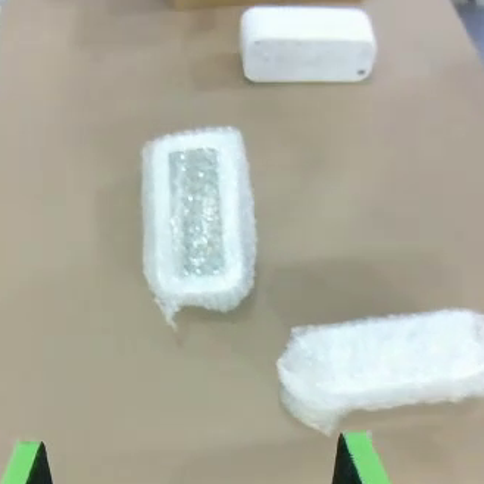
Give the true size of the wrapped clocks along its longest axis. 0.147 meters
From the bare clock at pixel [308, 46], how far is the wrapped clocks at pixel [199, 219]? 0.225 meters
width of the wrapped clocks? 0.089 meters
